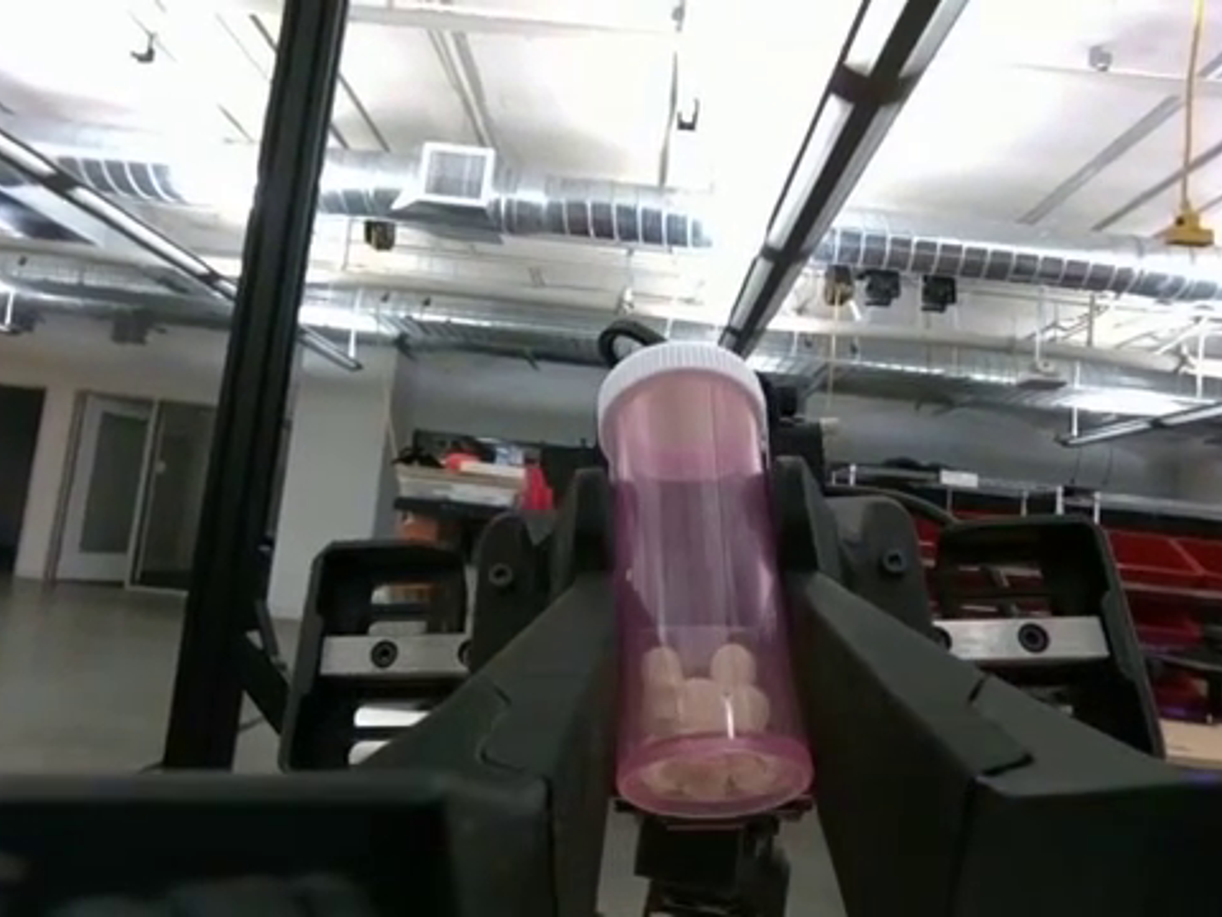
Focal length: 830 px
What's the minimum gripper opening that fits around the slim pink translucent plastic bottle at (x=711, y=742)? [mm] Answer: Somewhere near 20 mm.
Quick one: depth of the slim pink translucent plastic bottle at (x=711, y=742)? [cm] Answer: About 8.7 cm.
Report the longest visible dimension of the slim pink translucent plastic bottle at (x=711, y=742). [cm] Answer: Roughly 6.4 cm.
